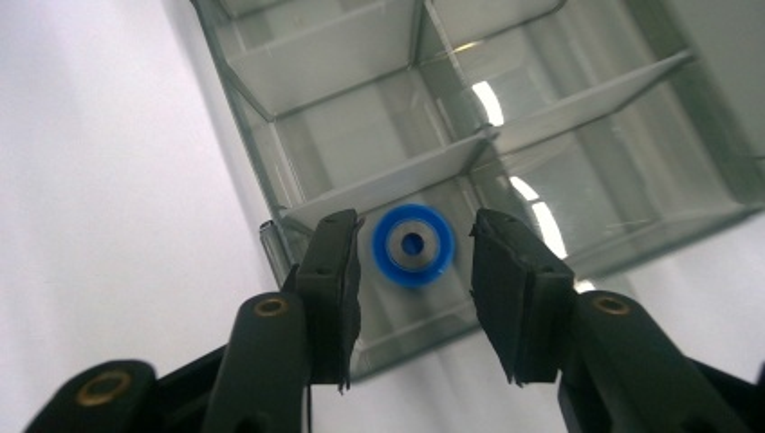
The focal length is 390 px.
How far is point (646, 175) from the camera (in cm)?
14.9
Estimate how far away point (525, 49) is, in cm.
15.8
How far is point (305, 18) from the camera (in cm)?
16.3
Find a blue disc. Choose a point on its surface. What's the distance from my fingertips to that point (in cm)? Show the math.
Where the fingertips would meet: at (412, 239), depth ≈ 11.2 cm
Blue disc: at (412, 239), depth ≈ 14.0 cm
Forward = object depth − fingertip depth = 14.0 − 11.2 = 2.8 cm
Right of the fingertips ≈ 0.2 cm
Down from the fingertips ≈ 0.2 cm
Distance = √(forward² + right² + down²) = √(2.8² + 0.2² + 0.2²) = 2.8 cm
